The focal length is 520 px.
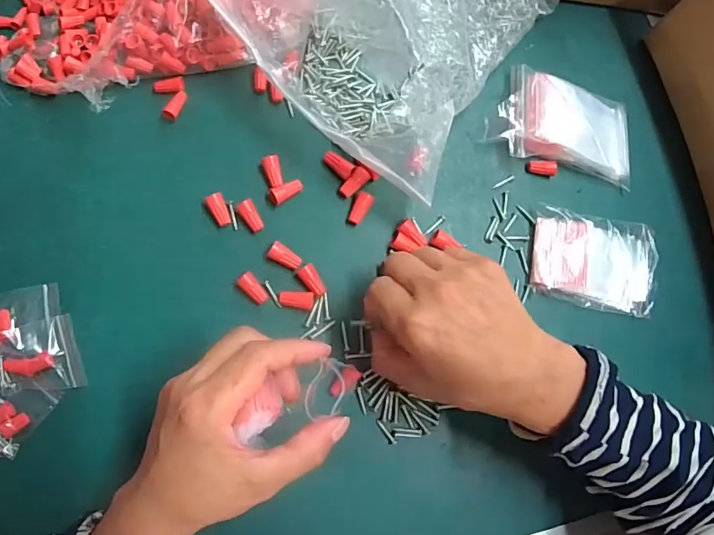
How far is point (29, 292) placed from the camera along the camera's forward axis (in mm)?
310

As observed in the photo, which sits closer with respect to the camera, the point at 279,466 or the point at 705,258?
the point at 279,466

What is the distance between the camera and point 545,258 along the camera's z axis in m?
0.36

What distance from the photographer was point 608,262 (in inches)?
14.68

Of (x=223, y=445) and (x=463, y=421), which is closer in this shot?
(x=223, y=445)

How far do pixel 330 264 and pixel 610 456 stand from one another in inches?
8.73

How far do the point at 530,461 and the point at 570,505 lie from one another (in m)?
0.05

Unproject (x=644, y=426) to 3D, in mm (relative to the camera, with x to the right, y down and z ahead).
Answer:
(174, 100, 267)

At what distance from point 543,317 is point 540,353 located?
10.8 cm

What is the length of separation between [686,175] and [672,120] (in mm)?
57

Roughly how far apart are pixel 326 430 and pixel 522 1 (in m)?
0.38

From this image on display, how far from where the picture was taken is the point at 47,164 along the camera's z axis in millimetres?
335

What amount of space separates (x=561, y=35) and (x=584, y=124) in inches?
4.16

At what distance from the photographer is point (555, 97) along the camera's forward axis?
1.249ft

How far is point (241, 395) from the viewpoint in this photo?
0.24 meters

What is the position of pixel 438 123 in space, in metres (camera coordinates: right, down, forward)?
(0.056, -0.096, 0.338)

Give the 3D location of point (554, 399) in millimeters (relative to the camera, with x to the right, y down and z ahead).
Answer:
(110, 75, 268)

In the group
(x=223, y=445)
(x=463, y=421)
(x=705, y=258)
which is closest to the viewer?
(x=223, y=445)

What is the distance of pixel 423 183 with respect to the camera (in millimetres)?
333

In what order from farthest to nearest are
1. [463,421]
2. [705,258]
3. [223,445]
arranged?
[705,258] > [463,421] > [223,445]

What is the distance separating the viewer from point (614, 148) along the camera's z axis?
392 mm

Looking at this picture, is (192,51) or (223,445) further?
(192,51)

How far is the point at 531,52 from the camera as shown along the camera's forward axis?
1.357 ft
